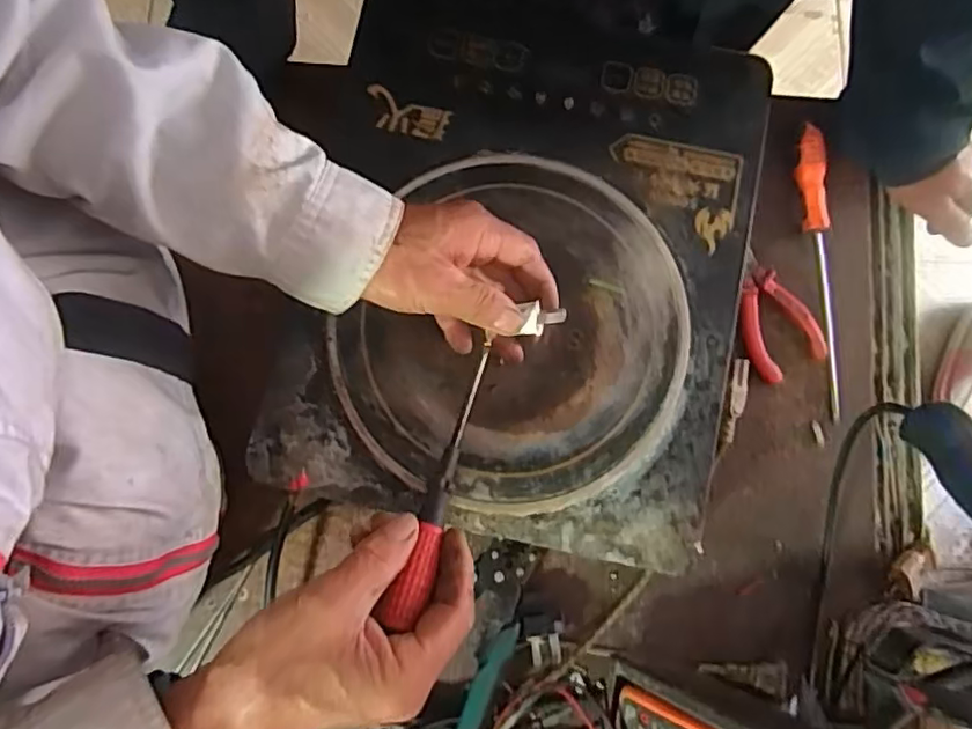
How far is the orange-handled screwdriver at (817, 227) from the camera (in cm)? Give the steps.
Edge pixels: (813, 125), (832, 422)
Actual span across the line of sight ≈ 24.0 cm
Apparent span = √((832 − 813)² + (422 − 125)²) = 298 px
Focal length ≈ 700 px
Distance from the camera = focal length × actual span / apparent span = 700 × 24.0 / 298 = 56.4 cm
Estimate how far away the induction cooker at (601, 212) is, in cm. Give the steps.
Edge pixels: (585, 44), (474, 534)
Actual span across the line of sight ≈ 37.3 cm
Apparent span = √((585 − 474)² + (534 − 44)²) = 502 px
Distance from the camera = focal length × actual span / apparent span = 700 × 37.3 / 502 = 52.0 cm
